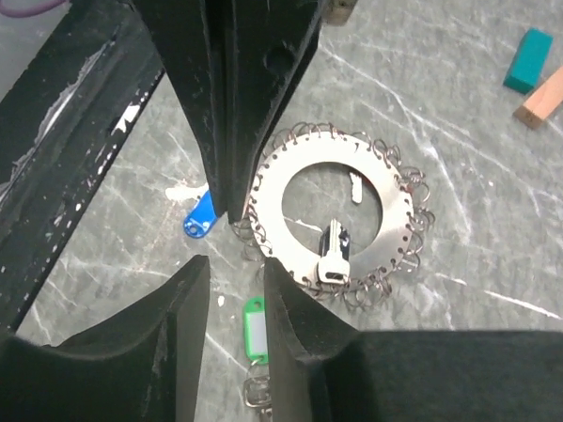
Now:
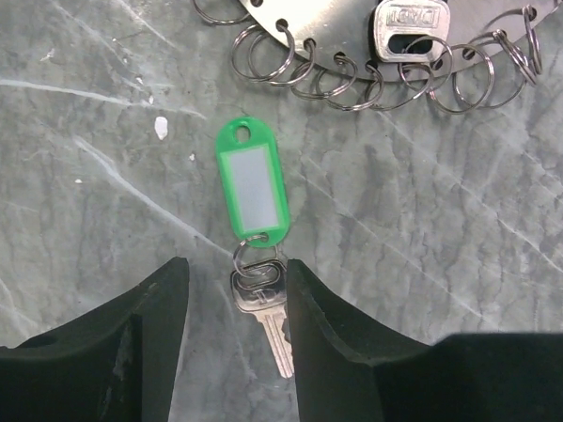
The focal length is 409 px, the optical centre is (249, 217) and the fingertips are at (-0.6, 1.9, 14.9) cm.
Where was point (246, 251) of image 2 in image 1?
[255, 369]
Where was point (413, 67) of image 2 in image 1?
[336, 286]
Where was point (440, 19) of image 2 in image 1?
[346, 267]
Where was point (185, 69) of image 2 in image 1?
[236, 276]
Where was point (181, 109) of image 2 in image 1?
[231, 294]
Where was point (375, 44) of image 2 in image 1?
[319, 275]
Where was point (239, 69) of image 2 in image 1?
[260, 278]
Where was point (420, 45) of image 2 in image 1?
[338, 277]
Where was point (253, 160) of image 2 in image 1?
[263, 319]
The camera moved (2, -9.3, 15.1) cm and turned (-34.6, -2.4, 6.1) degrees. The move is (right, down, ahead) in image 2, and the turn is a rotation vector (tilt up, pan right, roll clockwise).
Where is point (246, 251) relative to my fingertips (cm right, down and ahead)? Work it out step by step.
Match in image 1: (255, 369)
Lens distortion: small
With the camera's turn undone = (255, 369) rotated by (34.6, 2.4, -6.1) degrees = (275, 111)
Parallax in y = 111 - 251 = -140 px
Pixels from centre = 111 - 217 = -106 px
Depth = (focal length × move down - pixels from centre × move ahead) / parallax = (409 × (-9.3) - (-106) × 15.1) / (-140) = (-3803.7 - (-1600.6)) / (-140) = -2203.1 / (-140) = 15.7 cm
Right of the camera = (x - centre x) × depth / focal length = (246 - 249) × 15.7 / 409 = -0.1 cm
Down from the camera = (y - centre y) × depth / focal length = (251 - 217) × 15.7 / 409 = 1.3 cm
From the fingertips = (right, down, depth) - fingertips = (-0.1, 1.3, 15.7) - (-0.6, 1.9, 14.9) = (0.5, -0.6, 0.8) cm
Would the fingertips close on that exact spot? maybe
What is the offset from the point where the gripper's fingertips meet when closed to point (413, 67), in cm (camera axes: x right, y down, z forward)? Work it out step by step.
Match in image 1: (336, 286)
Lens distortion: small
With the camera's turn undone = (336, 286) rotated by (34.6, 2.4, -6.1) degrees = (357, 13)
Parallax in x = 357 - 413 = -56 px
Pixels from centre = 357 - 249 = 108 px
Depth = (focal length × move right - pixels from centre × move ahead) / parallax = (409 × 2 - 108 × 15.1) / (-56) = (818 - 1630.8) / (-56) = -812.8 / (-56) = 14.5 cm
Right of the camera = (x - centre x) × depth / focal length = (413 - 249) × 14.5 / 409 = 5.8 cm
Down from the camera = (y - centre y) × depth / focal length = (67 - 217) × 14.5 / 409 = -5.3 cm
From the fingertips = (right, down, depth) - fingertips = (5.8, -5.3, 14.5) - (-0.6, 1.9, 14.9) = (6.4, -7.2, -0.4) cm
Would the fingertips close on that exact spot? no
